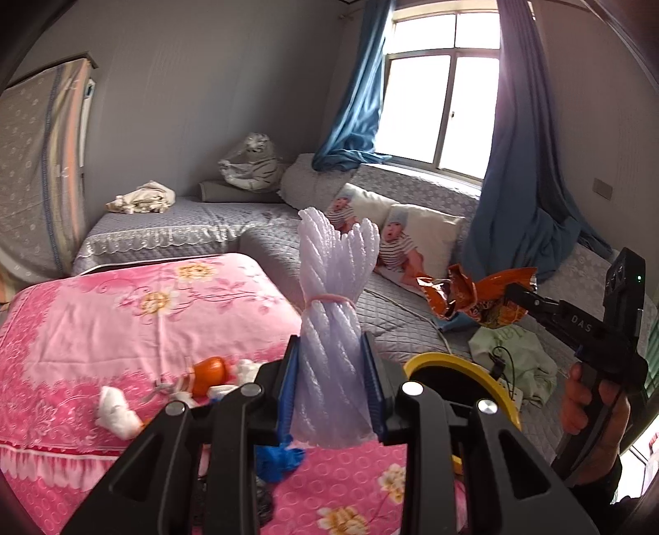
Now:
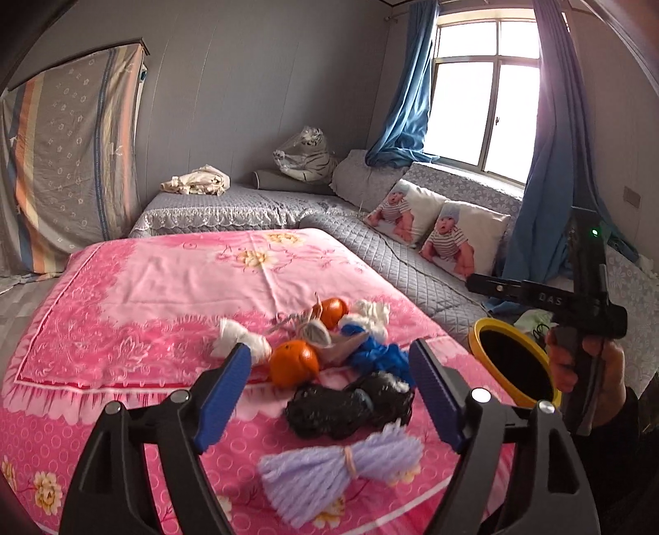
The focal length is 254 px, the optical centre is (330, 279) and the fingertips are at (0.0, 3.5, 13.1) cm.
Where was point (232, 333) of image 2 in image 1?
[109, 404]
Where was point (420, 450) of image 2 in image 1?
out of view
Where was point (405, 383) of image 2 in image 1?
[258, 483]
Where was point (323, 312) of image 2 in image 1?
[196, 378]
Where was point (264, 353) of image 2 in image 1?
[132, 428]
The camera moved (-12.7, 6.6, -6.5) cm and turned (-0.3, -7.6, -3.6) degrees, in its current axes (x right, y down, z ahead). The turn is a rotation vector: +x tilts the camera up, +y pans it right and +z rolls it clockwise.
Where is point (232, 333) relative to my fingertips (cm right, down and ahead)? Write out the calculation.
Same point in image 1: (109, 404)
Lens distortion: too large to triangulate
Estimated depth ≈ 27.8 cm
Right of the camera ≈ -11.4 cm
Down from the camera ≈ 6.3 cm
From the fingertips = (right, down, depth) - fingertips = (-11.4, 6.3, 27.8) - (0.0, 3.5, 13.1) = (-11.4, 2.8, 14.7) cm
Would closing now pinch that exact spot? no
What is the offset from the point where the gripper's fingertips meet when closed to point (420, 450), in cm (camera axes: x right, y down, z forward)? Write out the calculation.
Same point in image 1: out of view, so can't triangulate
Estimated depth ≈ 16.1 cm
Right of the camera ≈ 7.3 cm
Down from the camera ≈ 13.7 cm
From the fingertips = (right, down, depth) - fingertips = (7.3, 13.7, 16.1) - (0.0, 3.5, 13.1) = (7.3, 10.2, 3.0) cm
Would closing now pinch that exact spot? no
